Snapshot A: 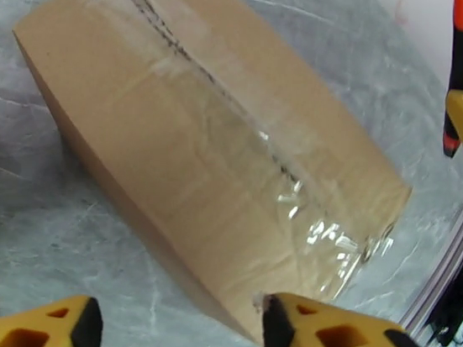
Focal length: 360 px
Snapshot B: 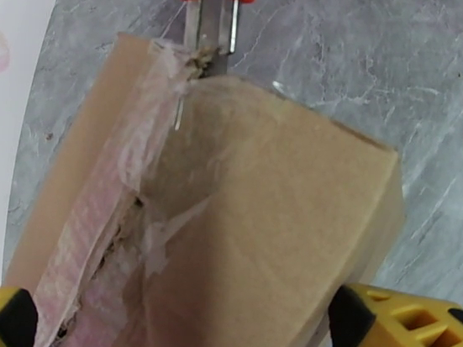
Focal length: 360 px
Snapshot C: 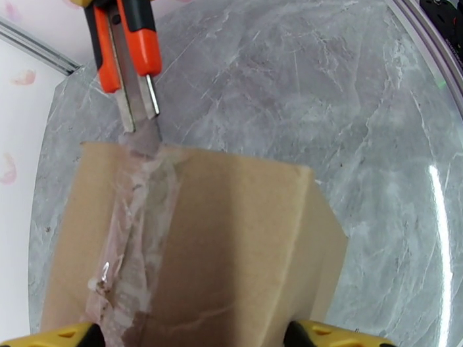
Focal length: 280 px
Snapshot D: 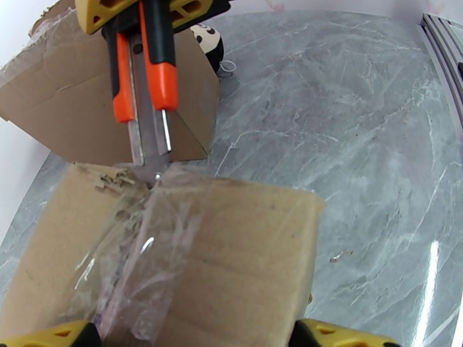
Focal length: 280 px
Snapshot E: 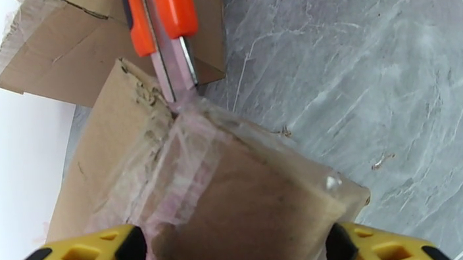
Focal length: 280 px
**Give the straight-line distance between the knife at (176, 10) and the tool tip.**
0.083 meters

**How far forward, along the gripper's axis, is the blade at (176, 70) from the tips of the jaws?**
0.037 meters

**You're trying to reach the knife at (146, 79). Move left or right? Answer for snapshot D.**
left

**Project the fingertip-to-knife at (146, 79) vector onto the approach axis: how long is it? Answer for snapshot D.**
0.066 meters

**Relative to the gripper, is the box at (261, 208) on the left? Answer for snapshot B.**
no

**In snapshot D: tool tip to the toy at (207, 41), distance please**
0.379 meters

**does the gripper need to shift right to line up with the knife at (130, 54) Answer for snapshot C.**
no

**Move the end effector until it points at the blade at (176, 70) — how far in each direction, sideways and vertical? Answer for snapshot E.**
left: 0.025 meters and up: 0.048 meters

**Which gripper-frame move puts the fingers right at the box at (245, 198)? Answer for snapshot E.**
right: 0.000 meters, up: 0.015 meters and forward: 0.007 meters

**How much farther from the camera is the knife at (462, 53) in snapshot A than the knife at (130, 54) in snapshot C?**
0.021 meters

